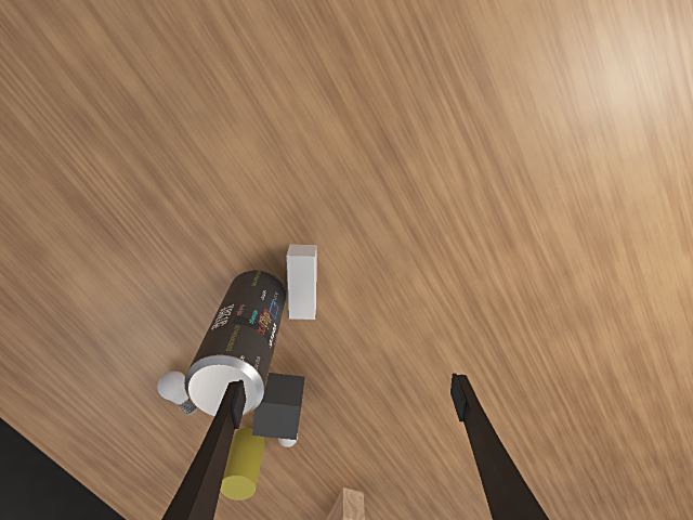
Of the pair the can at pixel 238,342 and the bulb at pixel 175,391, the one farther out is the bulb.
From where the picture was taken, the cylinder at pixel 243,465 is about 434 mm away.
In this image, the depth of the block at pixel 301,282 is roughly 372 mm.
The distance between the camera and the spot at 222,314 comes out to 328 mm.
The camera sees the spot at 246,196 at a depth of 368 mm.
